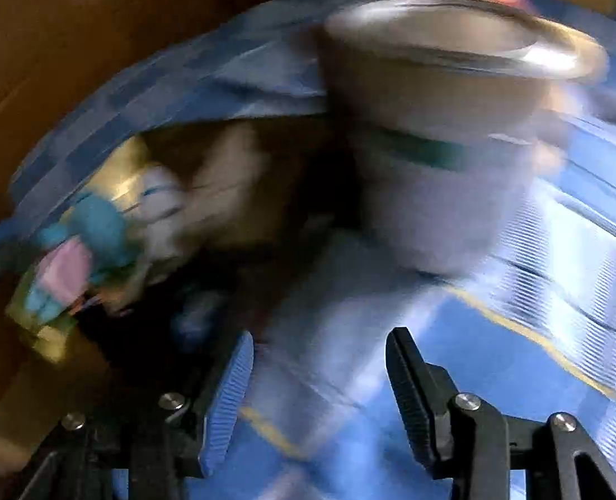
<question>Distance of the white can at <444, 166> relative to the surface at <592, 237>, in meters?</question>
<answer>0.194 m</answer>
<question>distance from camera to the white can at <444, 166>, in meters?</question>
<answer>0.157 m</answer>
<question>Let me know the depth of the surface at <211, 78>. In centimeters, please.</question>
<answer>52.1 cm</answer>
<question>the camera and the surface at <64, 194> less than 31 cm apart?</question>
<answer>no</answer>
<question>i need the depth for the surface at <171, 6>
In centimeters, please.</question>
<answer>87.9 cm</answer>
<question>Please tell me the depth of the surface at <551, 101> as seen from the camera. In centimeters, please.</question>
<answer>11.7 cm</answer>
